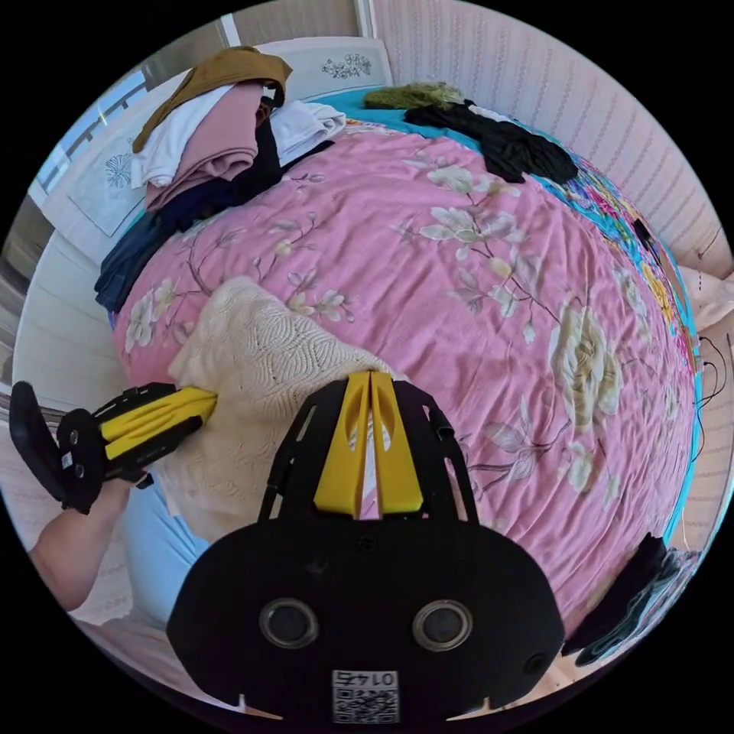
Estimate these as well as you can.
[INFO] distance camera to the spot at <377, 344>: 7 inches.
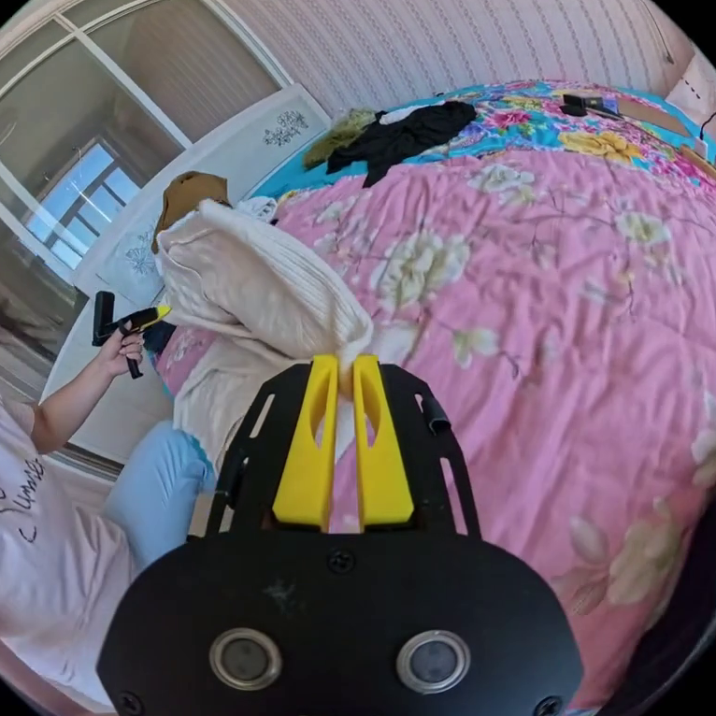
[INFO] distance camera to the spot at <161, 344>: 27 inches.
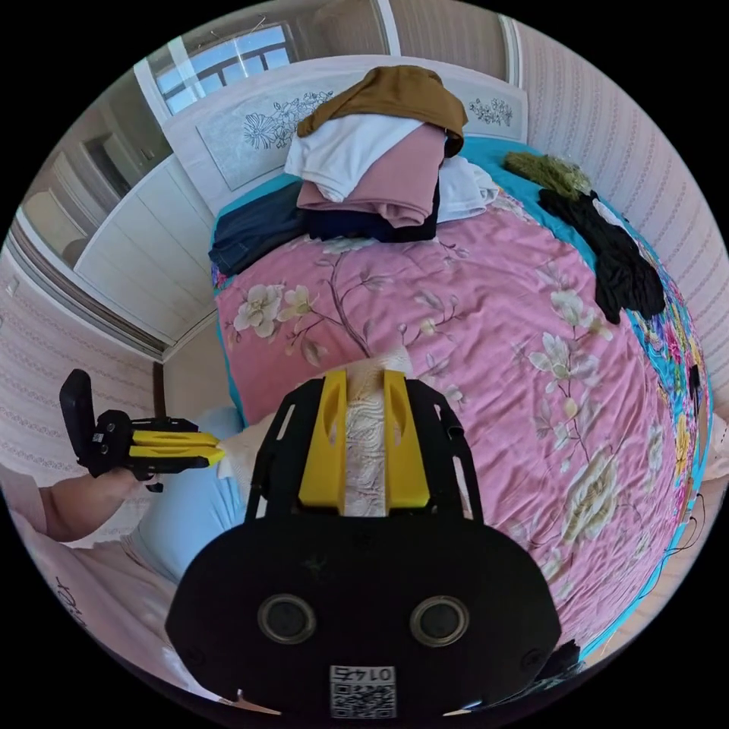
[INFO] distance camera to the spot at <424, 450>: 3 inches.
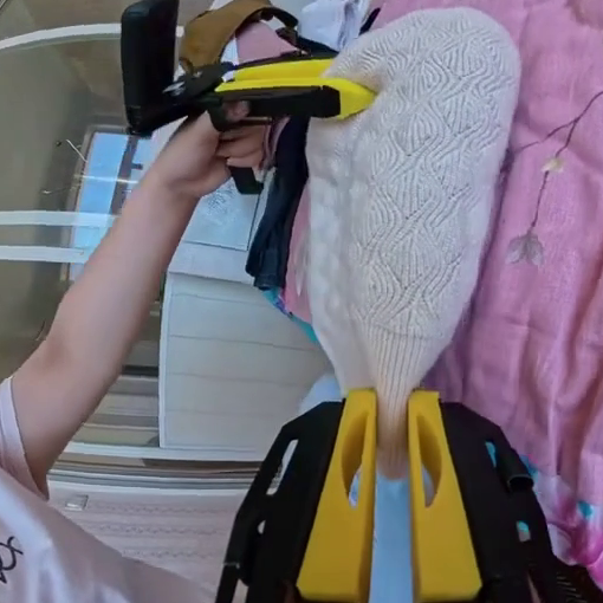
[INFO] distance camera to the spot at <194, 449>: 49 inches.
